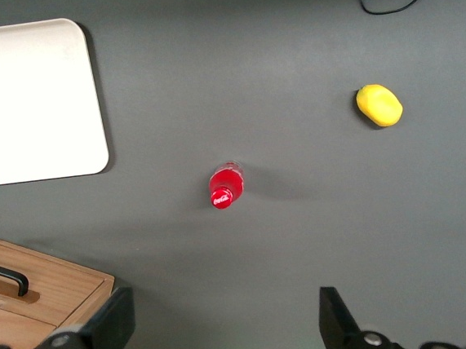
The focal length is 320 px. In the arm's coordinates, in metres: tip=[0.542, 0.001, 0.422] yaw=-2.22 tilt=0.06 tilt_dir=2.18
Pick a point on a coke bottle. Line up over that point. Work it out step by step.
Coke bottle: pixel (225, 185)
Spot straight below the gripper: (242, 172)
Error right in the image ≈ -0.023 m
Error up in the image ≈ -0.005 m
Image right, in the arm's axes = (cos(yaw), sin(yaw)) = (cos(-2.22), sin(-2.22)) = (-0.605, -0.797)
Image up, in the arm's axes = (-sin(yaw), cos(yaw)) = (0.797, -0.605)
Move = error right · image right + error up · image up = -0.023 · (-0.605, -0.797) + (-0.005) · (0.797, -0.605) = (0.010, 0.021) m
Goal = tip + move = (0.542, 0.001) + (0.010, 0.021) = (0.552, 0.022) m
Length of the move = √(0.010² + 0.021²) = 0.023 m
Lined up to begin with (within 0.02 m)? 0.023 ≥ 0.02, so no
